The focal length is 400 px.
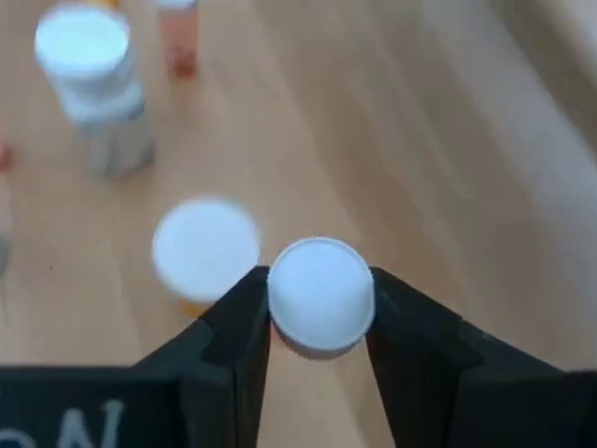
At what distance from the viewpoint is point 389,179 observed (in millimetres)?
280

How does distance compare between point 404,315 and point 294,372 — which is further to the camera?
point 294,372

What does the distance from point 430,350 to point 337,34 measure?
0.999ft

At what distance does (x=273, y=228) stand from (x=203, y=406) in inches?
7.81

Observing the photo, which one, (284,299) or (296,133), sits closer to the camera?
(284,299)

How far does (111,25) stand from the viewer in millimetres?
176

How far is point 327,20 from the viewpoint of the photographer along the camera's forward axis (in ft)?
1.066

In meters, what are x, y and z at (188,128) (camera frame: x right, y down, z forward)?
(-0.072, -0.062, 0.261)

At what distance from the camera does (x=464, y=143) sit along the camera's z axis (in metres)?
0.308

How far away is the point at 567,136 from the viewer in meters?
0.333

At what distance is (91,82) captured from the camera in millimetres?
170

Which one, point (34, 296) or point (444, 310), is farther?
point (34, 296)

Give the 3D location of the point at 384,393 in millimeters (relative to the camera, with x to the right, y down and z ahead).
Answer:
(19, 38, 91)

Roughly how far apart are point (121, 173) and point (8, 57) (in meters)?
0.115

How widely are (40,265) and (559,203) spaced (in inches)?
13.59

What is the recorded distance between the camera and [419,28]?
345mm

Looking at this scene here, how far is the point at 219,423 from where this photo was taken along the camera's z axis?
0.060 meters

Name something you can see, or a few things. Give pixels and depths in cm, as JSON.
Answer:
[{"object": "small bottle", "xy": [320, 294], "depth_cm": 9.1}, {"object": "amber bottle", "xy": [205, 252], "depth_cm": 16.6}]
